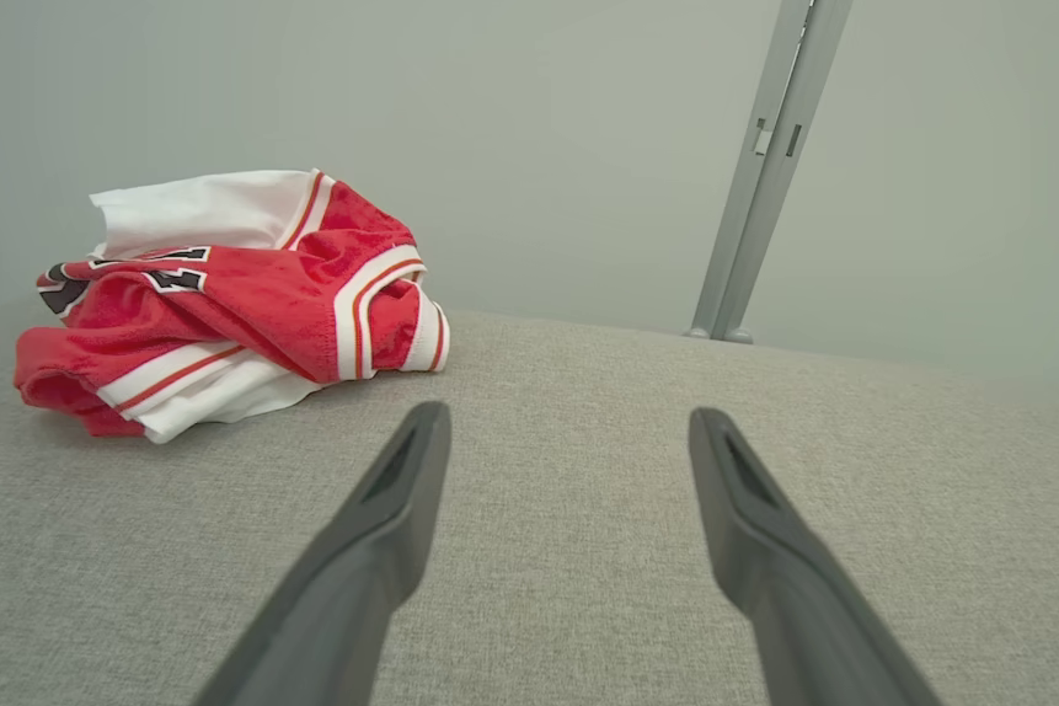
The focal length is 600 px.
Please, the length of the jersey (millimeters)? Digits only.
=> 196
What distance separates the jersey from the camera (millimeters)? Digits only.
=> 262
